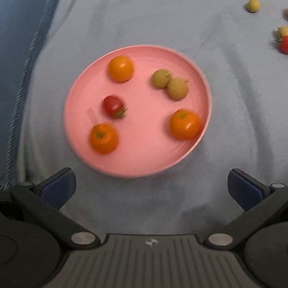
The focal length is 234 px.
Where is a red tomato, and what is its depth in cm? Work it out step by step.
Pixel: (113, 106)
Edge pixels: (104, 98), (123, 117)
Size in the image = √((123 − 104)² + (117 − 98)²) = 27 px
Real size ≈ 3.6 cm
Distance from the camera = focal length × real size / size in the image = 234 × 3.6 / 27 = 31.2 cm
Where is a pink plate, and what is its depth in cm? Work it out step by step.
Pixel: (146, 158)
Edge pixels: (69, 142), (205, 80)
Size in the image = √((205 − 69)² + (142 − 80)²) = 149 px
Real size ≈ 20.1 cm
Distance from the camera = focal length × real size / size in the image = 234 × 20.1 / 149 = 31.6 cm
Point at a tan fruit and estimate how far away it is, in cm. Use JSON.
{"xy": [252, 5], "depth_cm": 38.6}
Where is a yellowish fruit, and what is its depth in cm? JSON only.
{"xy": [283, 30], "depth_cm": 34.4}
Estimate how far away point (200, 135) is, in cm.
27.6
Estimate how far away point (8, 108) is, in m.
0.30
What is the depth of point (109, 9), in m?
0.44
